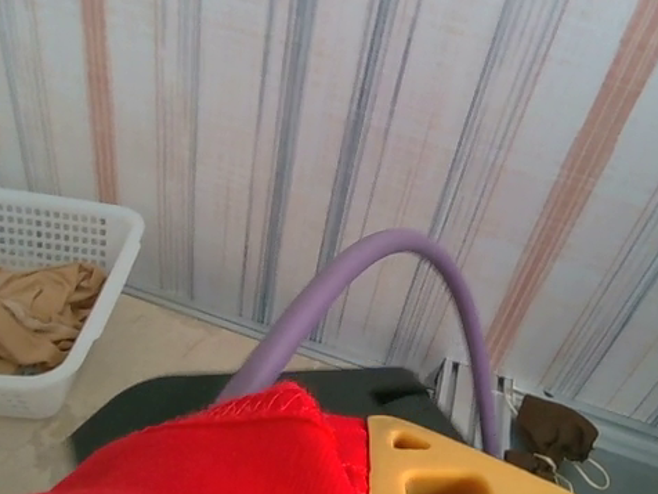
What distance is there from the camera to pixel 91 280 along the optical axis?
644 millimetres

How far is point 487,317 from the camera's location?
0.635 meters

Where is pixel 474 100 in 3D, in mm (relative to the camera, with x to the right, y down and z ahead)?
(139, -139, 505)

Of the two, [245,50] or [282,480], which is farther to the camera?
[245,50]

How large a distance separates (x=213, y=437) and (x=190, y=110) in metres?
0.576

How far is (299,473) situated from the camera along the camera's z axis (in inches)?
2.66

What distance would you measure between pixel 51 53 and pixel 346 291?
1.427 feet

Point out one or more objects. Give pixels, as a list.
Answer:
- purple cable [391,241]

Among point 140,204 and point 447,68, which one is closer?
point 447,68

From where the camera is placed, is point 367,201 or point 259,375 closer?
point 259,375

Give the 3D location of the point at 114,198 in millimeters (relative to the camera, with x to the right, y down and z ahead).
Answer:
(-276, -62, 707)

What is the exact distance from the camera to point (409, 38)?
0.492m

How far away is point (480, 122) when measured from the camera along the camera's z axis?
514 millimetres

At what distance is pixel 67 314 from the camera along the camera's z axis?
1.948 feet

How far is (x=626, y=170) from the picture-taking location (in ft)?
1.626

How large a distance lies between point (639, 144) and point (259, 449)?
0.519 metres

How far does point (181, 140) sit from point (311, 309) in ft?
1.829

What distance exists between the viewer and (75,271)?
2.132 feet
